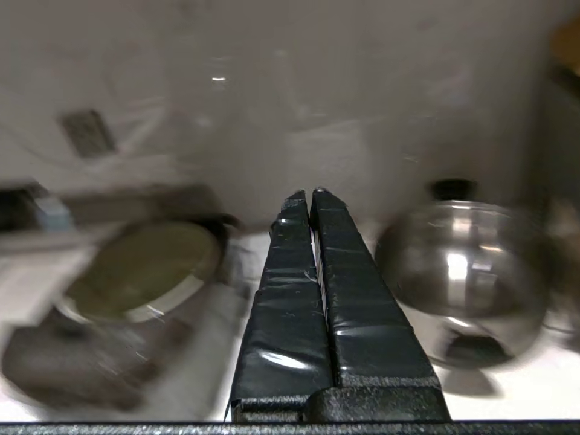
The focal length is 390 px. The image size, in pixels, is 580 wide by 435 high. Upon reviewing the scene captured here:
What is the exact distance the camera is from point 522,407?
1.551 ft

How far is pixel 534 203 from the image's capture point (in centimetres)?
64.8

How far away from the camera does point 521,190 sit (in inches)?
27.26

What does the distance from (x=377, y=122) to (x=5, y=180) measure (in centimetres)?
78.4

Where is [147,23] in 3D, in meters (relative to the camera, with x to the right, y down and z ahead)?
(-0.224, -0.305, 0.606)

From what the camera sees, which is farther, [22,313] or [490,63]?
[22,313]

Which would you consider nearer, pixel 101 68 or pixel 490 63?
pixel 490 63

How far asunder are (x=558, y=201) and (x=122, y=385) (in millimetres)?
606

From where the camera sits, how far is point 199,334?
0.465m

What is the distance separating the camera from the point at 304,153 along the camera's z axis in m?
0.706

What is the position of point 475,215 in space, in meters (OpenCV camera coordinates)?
(0.292, -0.003, 0.619)

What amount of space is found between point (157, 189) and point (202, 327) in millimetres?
407

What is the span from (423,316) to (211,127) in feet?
1.536

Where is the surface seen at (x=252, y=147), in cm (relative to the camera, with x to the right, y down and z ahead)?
(-6.9, -12.9, 71.1)

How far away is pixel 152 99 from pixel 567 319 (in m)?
0.730

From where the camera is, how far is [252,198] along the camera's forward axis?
77.9 centimetres

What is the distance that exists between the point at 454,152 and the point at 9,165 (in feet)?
2.870

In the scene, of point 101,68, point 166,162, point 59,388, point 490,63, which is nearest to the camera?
point 59,388

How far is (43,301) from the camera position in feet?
2.732

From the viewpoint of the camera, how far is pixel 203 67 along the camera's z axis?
2.086ft

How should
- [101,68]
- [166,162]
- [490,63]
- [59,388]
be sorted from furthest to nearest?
[166,162] → [101,68] → [490,63] → [59,388]

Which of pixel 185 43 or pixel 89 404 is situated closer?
pixel 89 404

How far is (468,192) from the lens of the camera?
2.218 ft
